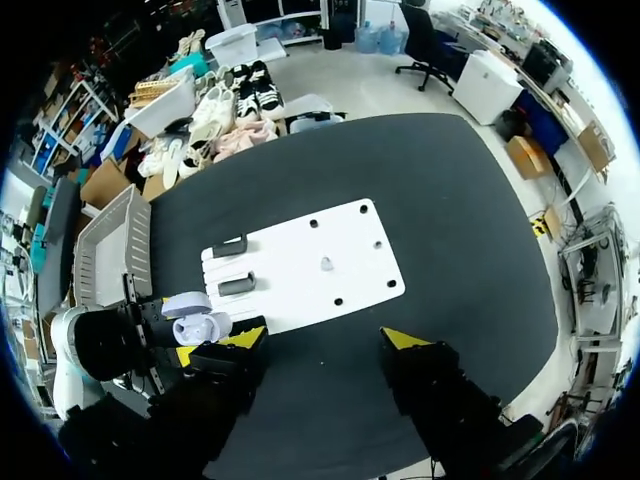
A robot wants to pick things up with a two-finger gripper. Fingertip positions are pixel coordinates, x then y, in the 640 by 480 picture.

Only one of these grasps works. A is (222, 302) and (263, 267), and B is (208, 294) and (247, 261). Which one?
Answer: A

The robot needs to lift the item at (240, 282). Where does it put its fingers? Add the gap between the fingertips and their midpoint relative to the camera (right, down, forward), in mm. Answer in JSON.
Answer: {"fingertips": [[239, 273], [245, 300]], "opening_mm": 41, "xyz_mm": [-122, 53, 294]}

